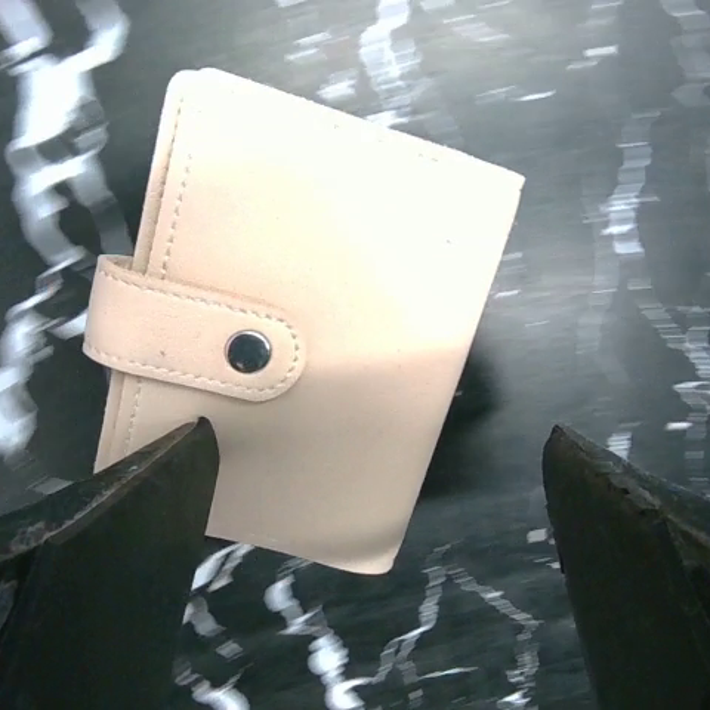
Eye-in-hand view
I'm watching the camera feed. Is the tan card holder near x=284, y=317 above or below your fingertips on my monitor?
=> The tan card holder near x=284, y=317 appears above the fingertips in the photo.
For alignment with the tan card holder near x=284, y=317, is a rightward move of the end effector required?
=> No.
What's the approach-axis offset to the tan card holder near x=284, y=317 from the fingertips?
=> The tan card holder near x=284, y=317: 1.0 cm.
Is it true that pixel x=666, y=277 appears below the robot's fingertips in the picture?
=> No.
